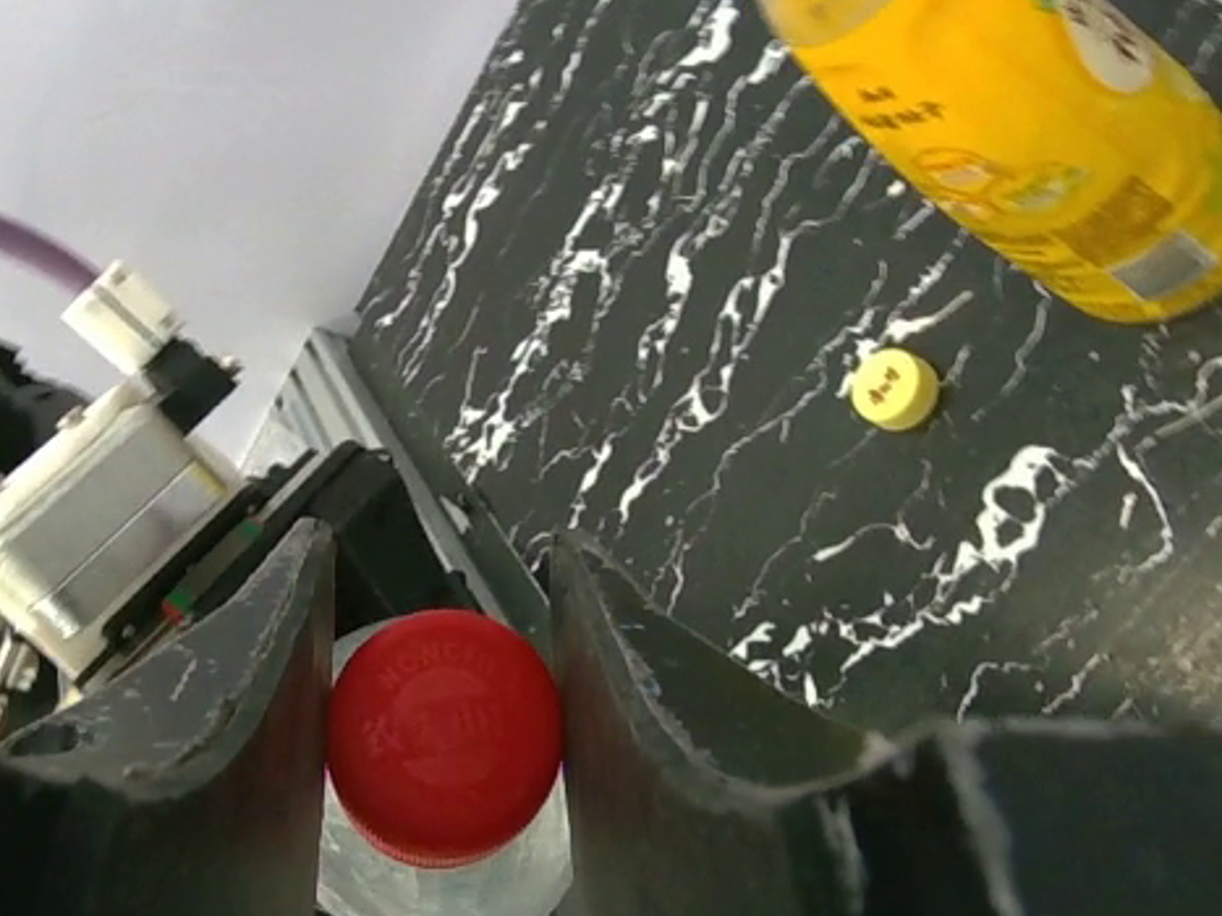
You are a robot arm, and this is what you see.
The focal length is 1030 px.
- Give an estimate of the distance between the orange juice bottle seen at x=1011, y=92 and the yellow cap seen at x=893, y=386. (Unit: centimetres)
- Roughly 16.2 cm in a straight line.
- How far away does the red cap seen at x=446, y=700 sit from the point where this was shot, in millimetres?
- It's roughly 130 mm from the lens.
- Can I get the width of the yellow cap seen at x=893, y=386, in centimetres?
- That'd be about 3.2 cm.
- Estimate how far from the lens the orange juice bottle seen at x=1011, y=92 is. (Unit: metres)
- About 0.247 m.
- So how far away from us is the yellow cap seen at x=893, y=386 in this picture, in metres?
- Depth: 0.391 m.
